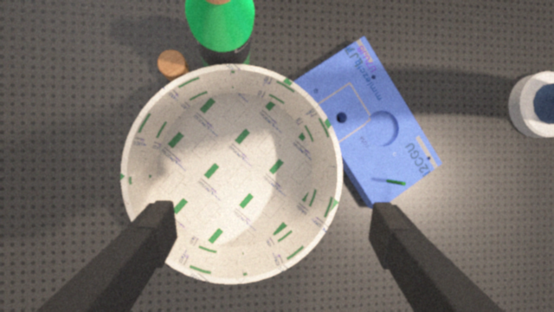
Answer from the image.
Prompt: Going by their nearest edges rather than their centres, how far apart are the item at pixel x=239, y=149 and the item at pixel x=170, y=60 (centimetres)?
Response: 2.4

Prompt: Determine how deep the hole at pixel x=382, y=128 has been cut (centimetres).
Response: 0.6

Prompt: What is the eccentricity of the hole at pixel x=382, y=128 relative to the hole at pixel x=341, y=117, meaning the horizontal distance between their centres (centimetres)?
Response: 5.4

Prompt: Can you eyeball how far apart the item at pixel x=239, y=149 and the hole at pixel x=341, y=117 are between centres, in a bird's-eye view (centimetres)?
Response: 14.1

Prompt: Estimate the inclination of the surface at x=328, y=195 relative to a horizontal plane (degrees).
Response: 89

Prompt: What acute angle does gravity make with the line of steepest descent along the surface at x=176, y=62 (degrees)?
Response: 90

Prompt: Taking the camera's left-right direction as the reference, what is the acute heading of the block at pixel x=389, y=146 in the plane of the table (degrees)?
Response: 56

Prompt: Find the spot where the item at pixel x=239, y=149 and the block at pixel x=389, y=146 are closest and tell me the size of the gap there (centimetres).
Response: 1.2

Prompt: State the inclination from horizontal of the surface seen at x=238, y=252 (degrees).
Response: 84

